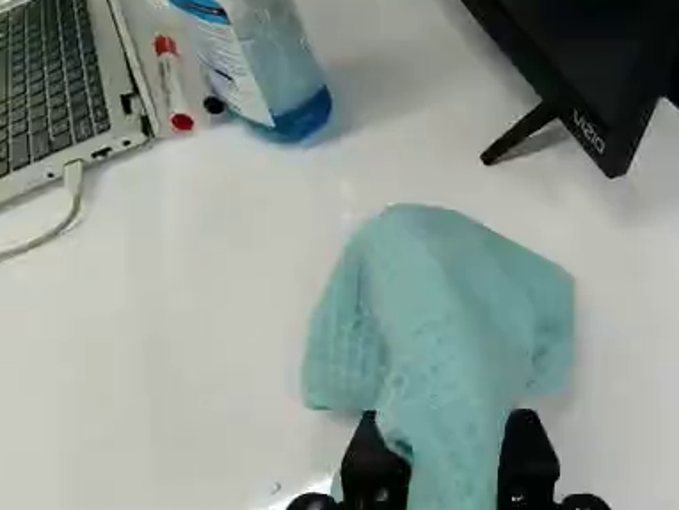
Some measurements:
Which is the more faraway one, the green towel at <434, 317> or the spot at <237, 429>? My answer is the spot at <237, 429>.
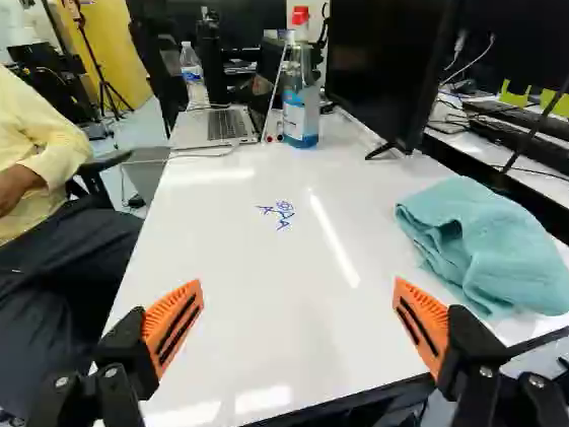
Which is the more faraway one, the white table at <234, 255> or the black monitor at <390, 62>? My answer is the black monitor.
